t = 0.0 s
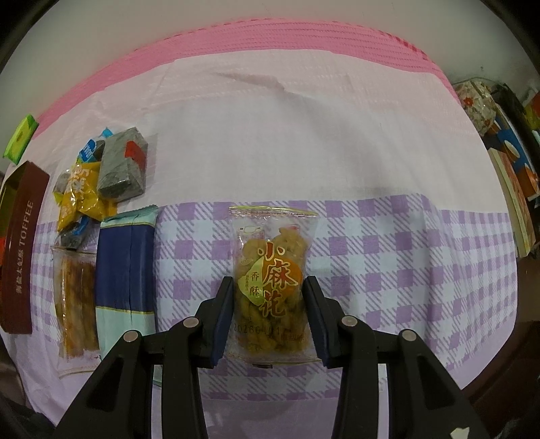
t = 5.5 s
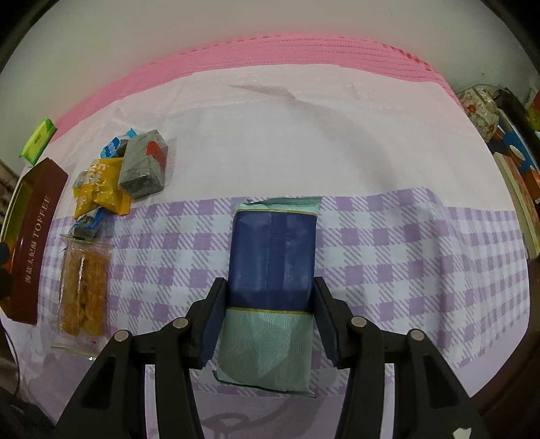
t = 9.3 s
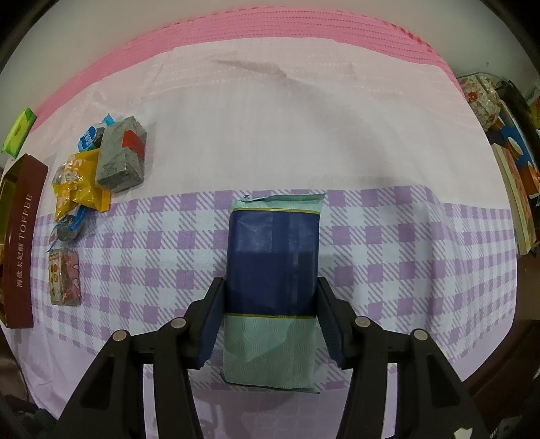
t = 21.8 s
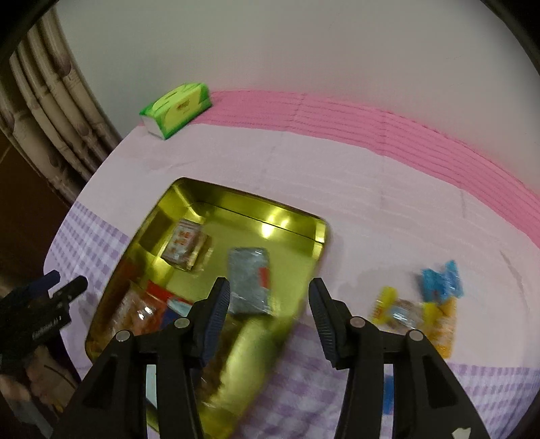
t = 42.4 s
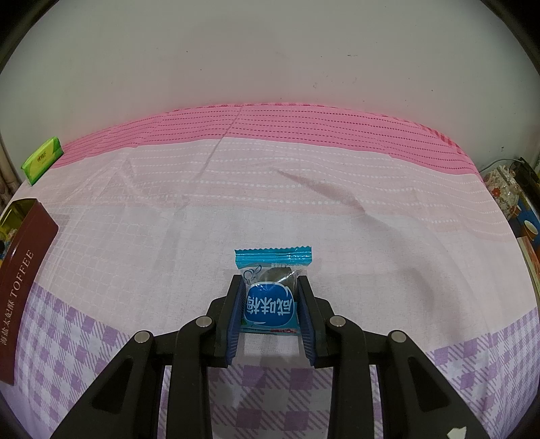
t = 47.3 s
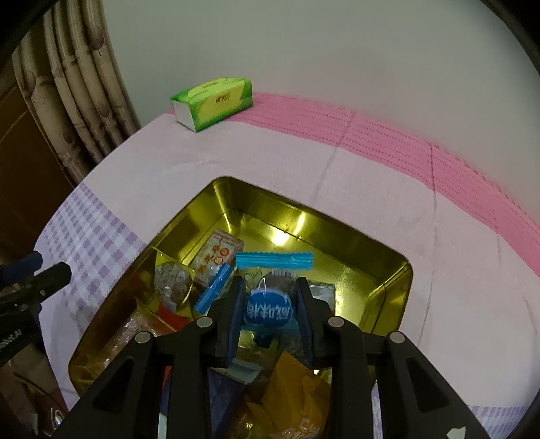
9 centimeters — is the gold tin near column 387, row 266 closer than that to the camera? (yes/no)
no

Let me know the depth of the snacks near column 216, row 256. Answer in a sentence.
From the lens, the snacks near column 216, row 256 are about 16 centimeters away.

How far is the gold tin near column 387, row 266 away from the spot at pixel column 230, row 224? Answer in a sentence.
Measured point to point, the gold tin near column 387, row 266 and the spot at pixel column 230, row 224 are 15 centimeters apart.

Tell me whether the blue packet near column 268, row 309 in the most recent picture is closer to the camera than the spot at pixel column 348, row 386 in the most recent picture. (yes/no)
no

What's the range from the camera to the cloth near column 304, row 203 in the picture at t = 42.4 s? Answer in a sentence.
From where the picture was taken, the cloth near column 304, row 203 in the picture at t = 42.4 s is about 18 centimeters away.

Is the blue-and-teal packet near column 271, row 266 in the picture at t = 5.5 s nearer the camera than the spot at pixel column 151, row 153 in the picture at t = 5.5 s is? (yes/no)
yes

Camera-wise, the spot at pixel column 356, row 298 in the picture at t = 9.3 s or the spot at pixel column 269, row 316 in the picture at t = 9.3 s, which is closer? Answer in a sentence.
Checking the spot at pixel column 356, row 298 in the picture at t = 9.3 s against the spot at pixel column 269, row 316 in the picture at t = 9.3 s, the one with less depth is the spot at pixel column 269, row 316 in the picture at t = 9.3 s.

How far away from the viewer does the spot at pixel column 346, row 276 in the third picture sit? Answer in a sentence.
The estimated depth of the spot at pixel column 346, row 276 in the third picture from the camera is 13 centimeters.

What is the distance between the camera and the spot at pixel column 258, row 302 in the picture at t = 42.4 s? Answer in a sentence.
The depth at the spot at pixel column 258, row 302 in the picture at t = 42.4 s is 10 centimeters.

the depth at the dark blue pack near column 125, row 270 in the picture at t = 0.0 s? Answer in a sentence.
The dark blue pack near column 125, row 270 in the picture at t = 0.0 s appears at a camera distance of 12 centimeters.

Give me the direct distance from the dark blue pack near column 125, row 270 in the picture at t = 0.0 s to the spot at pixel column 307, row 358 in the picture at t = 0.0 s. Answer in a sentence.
The 3D distance between the dark blue pack near column 125, row 270 in the picture at t = 0.0 s and the spot at pixel column 307, row 358 in the picture at t = 0.0 s comes to 13 centimeters.

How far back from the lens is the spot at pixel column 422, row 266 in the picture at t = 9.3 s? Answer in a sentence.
Looking through the camera, the spot at pixel column 422, row 266 in the picture at t = 9.3 s is about 12 centimeters away.

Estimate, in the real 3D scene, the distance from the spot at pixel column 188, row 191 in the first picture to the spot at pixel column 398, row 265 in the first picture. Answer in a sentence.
As the crow flies, the spot at pixel column 188, row 191 in the first picture to the spot at pixel column 398, row 265 in the first picture is 17 centimeters.

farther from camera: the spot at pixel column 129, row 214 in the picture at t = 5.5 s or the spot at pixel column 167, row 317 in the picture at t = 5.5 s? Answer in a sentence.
Of the spot at pixel column 129, row 214 in the picture at t = 5.5 s and the spot at pixel column 167, row 317 in the picture at t = 5.5 s, the one with the larger depth is the spot at pixel column 129, row 214 in the picture at t = 5.5 s.

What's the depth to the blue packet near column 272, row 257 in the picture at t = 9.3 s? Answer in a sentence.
From the lens, the blue packet near column 272, row 257 in the picture at t = 9.3 s is about 11 centimeters away.

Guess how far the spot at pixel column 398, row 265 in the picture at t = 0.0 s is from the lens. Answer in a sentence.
From where the picture was taken, the spot at pixel column 398, row 265 in the picture at t = 0.0 s is about 13 centimeters away.

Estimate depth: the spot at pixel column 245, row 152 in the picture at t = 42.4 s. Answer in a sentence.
The range from the camera to the spot at pixel column 245, row 152 in the picture at t = 42.4 s is 23 centimeters.

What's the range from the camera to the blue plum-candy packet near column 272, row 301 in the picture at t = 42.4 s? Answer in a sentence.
The camera is separated from the blue plum-candy packet near column 272, row 301 in the picture at t = 42.4 s by 10 centimeters.

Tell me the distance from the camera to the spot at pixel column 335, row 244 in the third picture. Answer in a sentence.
The z-distance from the camera to the spot at pixel column 335, row 244 in the third picture is 13 centimeters.

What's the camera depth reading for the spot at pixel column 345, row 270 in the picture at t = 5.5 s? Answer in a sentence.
The spot at pixel column 345, row 270 in the picture at t = 5.5 s sits 13 centimeters from the camera.

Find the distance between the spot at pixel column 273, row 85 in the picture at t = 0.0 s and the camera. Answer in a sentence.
From the lens, the spot at pixel column 273, row 85 in the picture at t = 0.0 s is about 19 centimeters away.

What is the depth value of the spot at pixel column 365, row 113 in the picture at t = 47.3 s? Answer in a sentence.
The z-distance from the camera to the spot at pixel column 365, row 113 in the picture at t = 47.3 s is 33 centimeters.

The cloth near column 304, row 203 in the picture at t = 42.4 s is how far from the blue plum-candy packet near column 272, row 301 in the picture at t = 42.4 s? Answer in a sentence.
The cloth near column 304, row 203 in the picture at t = 42.4 s lies at a distance from the blue plum-candy packet near column 272, row 301 in the picture at t = 42.4 s of about 10 centimeters.

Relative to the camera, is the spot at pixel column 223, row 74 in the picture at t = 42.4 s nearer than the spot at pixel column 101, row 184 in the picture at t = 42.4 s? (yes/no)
no

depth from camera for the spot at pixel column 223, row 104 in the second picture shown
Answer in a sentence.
The picture puts the spot at pixel column 223, row 104 in the second picture shown at a depth of 21 centimeters.

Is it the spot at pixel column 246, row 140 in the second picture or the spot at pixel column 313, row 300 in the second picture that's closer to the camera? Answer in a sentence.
Checking the spot at pixel column 246, row 140 in the second picture against the spot at pixel column 313, row 300 in the second picture, the one with less depth is the spot at pixel column 313, row 300 in the second picture.

